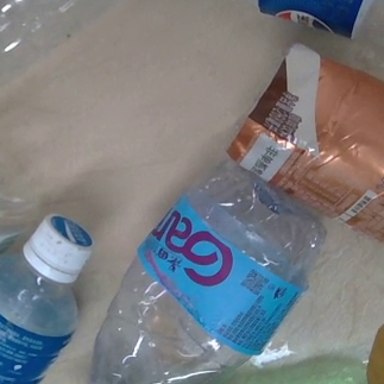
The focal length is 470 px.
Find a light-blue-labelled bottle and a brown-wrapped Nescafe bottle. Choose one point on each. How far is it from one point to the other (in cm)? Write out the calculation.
Light-blue-labelled bottle: pixel (216, 300), depth ≈ 19.4 cm
Brown-wrapped Nescafe bottle: pixel (377, 162), depth ≈ 16.5 cm
Gap across the image ≈ 7.7 cm
Depth gap = 19.4 − 16.5 = 2.9 cm
Distance = √(gap across the image² + depth gap²) = √(7.7² + 2.9²) = 8.2 cm
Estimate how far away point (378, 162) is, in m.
0.17
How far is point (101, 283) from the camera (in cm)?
26.8
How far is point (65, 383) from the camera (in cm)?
27.6
